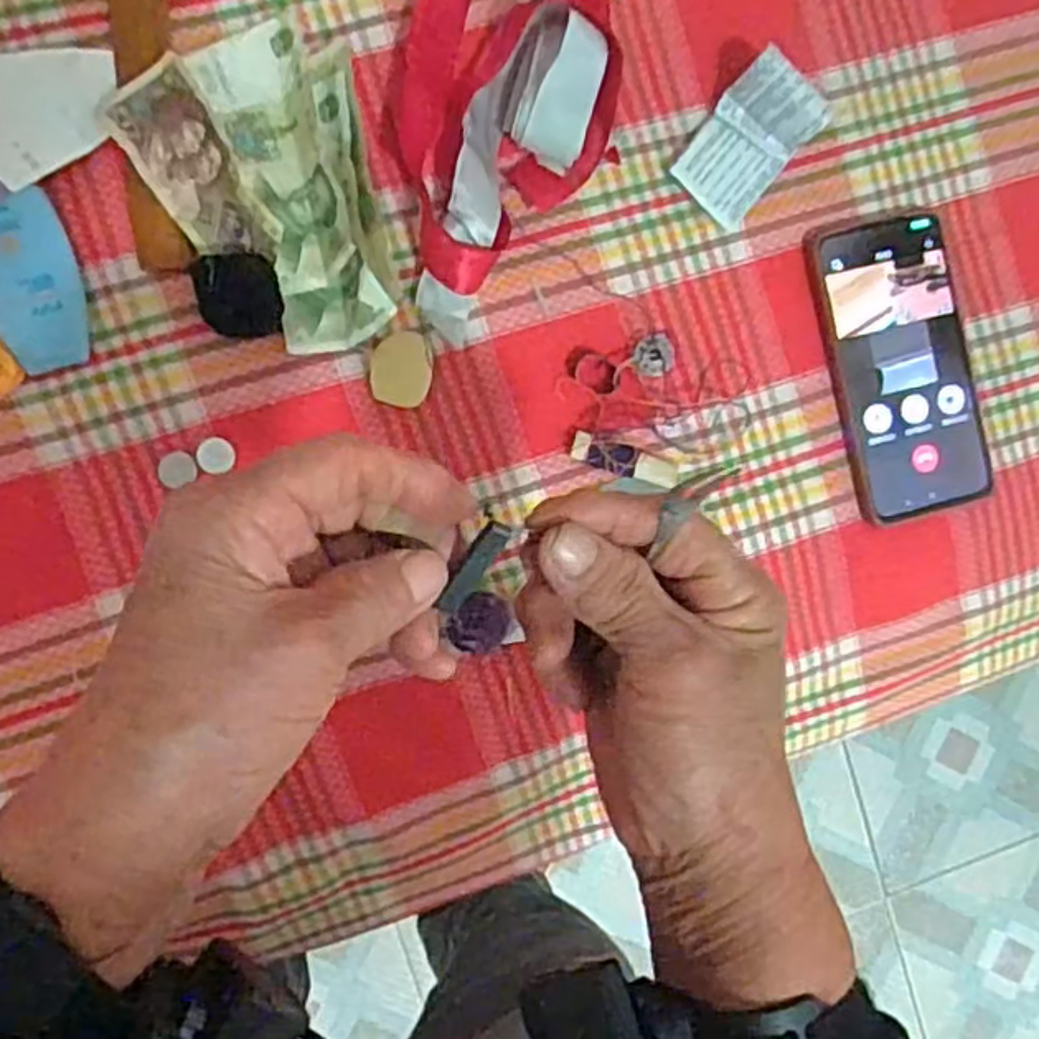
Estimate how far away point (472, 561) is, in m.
0.290
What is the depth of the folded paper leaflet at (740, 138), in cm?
48.9
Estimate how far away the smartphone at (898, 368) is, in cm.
51.6
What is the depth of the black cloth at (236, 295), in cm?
45.1
